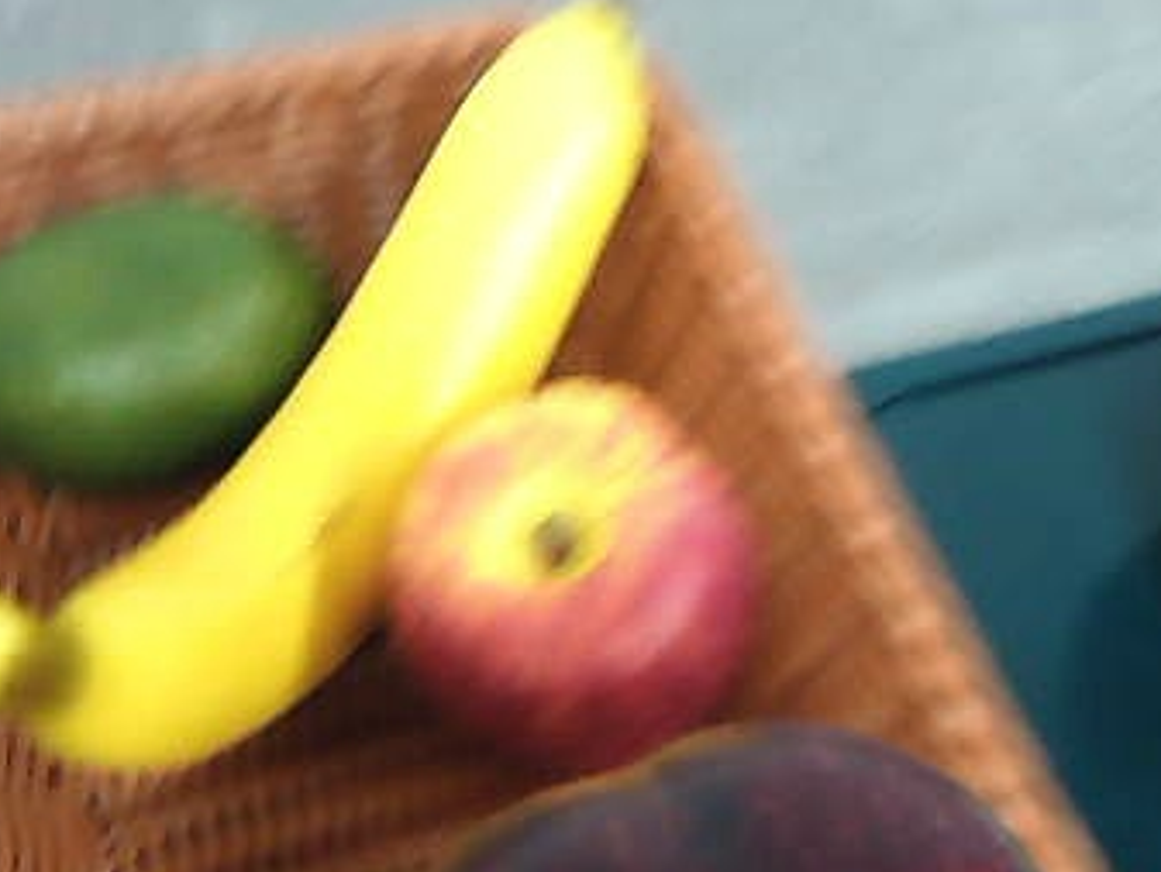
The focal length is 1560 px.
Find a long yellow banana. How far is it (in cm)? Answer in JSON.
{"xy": [239, 608], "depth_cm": 28.3}
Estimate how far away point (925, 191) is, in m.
0.433
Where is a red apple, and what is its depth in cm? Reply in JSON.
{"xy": [573, 573], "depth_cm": 27.8}
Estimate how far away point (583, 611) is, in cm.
27.4
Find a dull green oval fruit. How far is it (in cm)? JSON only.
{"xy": [122, 349], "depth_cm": 30.9}
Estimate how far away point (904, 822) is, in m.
0.108
